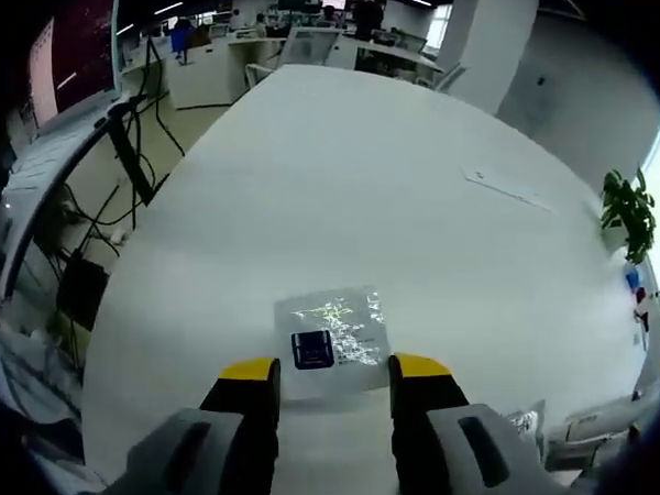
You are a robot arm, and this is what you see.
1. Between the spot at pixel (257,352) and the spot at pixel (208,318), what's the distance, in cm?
Approx. 5.2 cm
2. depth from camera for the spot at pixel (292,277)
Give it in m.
Approx. 0.200 m
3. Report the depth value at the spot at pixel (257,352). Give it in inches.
Approx. 6.3 in
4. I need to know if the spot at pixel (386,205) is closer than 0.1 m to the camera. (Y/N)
N
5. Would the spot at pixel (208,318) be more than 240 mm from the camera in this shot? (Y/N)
N
